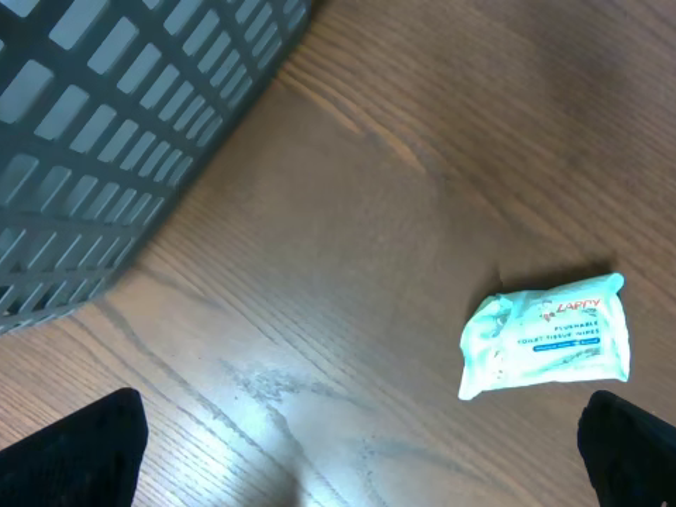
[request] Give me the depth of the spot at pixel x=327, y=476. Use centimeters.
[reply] 36.5cm
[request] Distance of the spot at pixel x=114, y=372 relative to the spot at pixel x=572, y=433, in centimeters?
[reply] 37.3cm
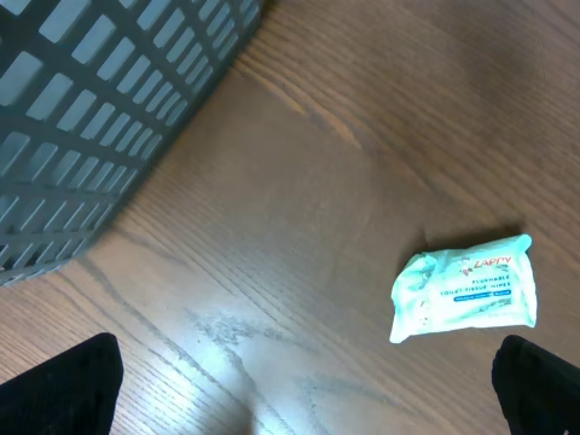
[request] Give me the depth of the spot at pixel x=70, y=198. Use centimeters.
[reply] 27.7cm
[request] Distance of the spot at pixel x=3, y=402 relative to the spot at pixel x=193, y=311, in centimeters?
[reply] 32.0cm
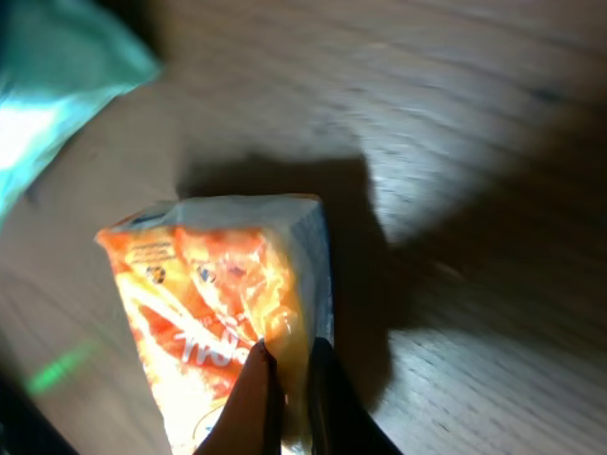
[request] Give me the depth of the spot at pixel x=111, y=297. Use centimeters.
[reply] 16.7cm
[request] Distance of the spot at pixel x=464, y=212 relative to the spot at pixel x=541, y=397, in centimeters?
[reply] 4.1cm
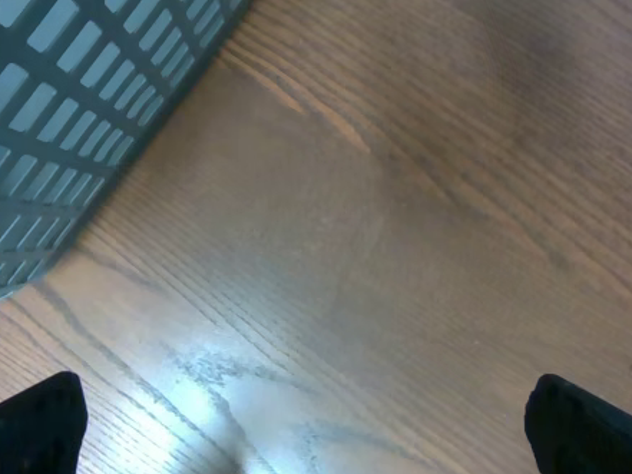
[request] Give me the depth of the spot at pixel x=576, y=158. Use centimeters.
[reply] 37.0cm
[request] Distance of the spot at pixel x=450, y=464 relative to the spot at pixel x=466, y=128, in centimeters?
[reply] 26.4cm
